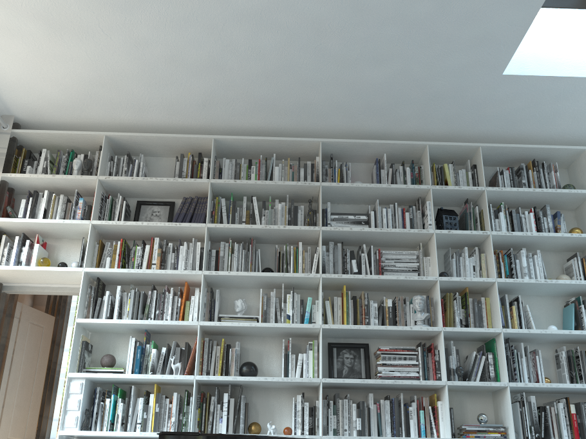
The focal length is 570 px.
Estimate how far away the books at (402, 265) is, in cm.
432.6
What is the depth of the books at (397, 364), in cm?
405.8
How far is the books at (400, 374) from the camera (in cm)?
404.8
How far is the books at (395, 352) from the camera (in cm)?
408.8
